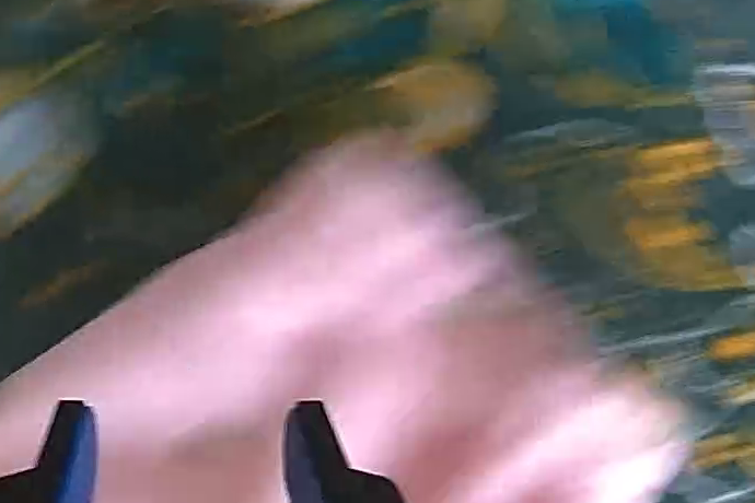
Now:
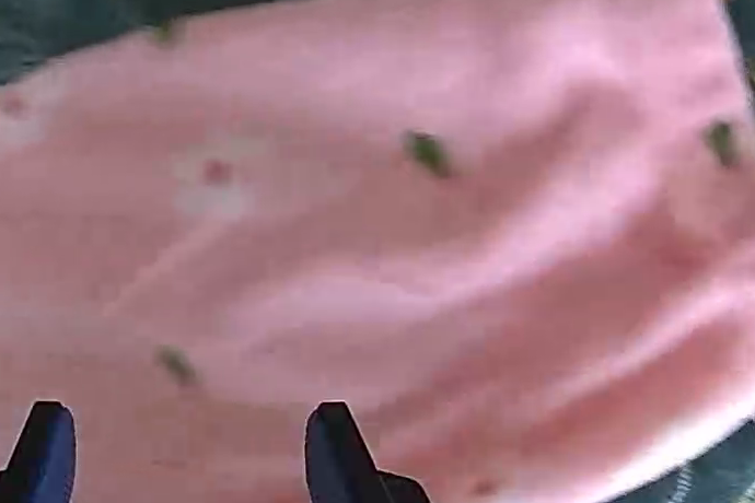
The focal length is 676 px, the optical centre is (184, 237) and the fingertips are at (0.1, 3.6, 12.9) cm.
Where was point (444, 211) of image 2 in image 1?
[230, 492]
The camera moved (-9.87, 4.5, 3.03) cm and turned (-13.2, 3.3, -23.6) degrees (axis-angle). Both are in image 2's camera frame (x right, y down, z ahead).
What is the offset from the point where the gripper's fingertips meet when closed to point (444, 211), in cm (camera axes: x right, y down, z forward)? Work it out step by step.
In image 1: (230, 492)
Lens distortion: small
Without the rotation = (230, 492) rotated by (13.2, -3.3, 23.6) degrees = (121, 319)
Shift in x = 121 - 444 = -323 px
Pixels from centre = 121 - 184 = -63 px
Depth = (focal length * move right - pixels from centre * move ahead) / shift = (676 * (-9.87) - (-63) * 3.03) / (-323) = (-6672.12 - (-190.89)) / (-323) = -6481.23 / (-323) = 20.1 cm
Right of the camera ≈ 8.2 cm
Down from the camera ≈ -0.8 cm
Offset = (right, down, depth) - fingertips = (8.2, -0.8, 20.1) - (0.1, 3.6, 12.9) = (8.1, -4.4, 7.2) cm
Between the fingers? no
